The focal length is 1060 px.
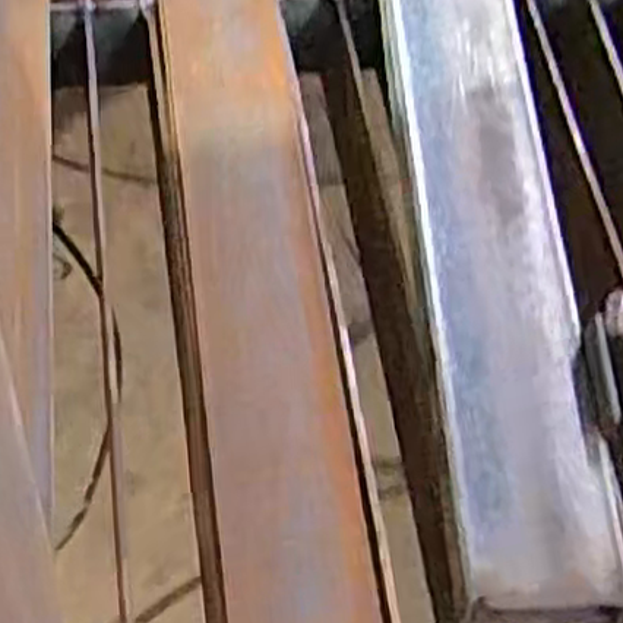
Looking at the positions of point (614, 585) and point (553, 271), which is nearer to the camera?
point (614, 585)

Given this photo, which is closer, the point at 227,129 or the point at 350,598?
the point at 350,598

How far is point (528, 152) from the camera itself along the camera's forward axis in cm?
42.5

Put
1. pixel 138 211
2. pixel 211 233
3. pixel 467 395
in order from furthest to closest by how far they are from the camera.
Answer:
1. pixel 138 211
2. pixel 211 233
3. pixel 467 395

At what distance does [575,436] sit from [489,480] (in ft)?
0.104

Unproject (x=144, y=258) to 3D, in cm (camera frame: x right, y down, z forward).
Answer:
(-29.1, -9.2, 183.3)

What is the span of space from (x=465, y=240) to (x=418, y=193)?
0.090 feet

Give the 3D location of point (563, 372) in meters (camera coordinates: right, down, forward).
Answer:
(0.083, 0.021, 0.370)

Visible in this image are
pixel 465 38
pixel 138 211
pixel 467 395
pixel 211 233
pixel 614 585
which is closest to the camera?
pixel 614 585

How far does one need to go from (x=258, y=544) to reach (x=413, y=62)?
205 mm

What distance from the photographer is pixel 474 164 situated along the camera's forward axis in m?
0.422

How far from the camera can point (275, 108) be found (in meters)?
0.426

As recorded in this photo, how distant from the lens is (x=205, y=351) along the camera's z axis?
0.375m

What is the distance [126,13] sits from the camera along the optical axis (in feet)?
1.602

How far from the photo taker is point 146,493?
1.569 metres

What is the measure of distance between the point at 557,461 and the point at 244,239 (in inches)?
5.52

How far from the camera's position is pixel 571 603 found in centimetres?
32.7

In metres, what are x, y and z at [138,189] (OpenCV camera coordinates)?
(-0.303, -0.212, 1.852)

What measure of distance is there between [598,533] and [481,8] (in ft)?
0.746

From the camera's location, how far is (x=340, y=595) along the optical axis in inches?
13.76

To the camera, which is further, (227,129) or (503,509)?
(227,129)

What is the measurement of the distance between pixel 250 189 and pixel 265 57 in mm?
58

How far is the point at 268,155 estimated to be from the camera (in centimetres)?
42.0
